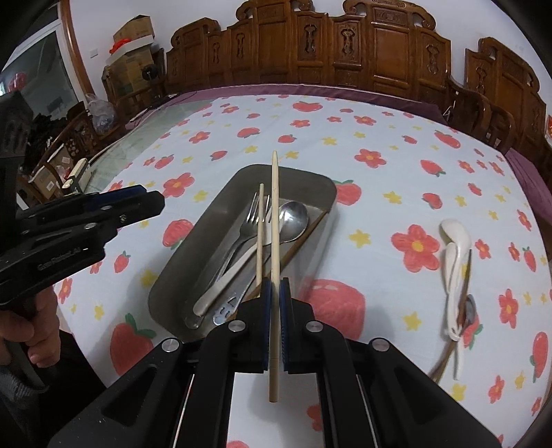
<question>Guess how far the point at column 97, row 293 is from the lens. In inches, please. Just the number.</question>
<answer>9.0</answer>
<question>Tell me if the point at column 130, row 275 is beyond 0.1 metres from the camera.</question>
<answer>yes</answer>
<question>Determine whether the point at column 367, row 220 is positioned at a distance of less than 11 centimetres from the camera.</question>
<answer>no</answer>
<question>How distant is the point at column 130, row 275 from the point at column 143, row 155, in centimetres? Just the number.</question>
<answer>38.4</answer>
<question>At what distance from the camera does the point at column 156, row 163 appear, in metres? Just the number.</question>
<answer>0.418</answer>
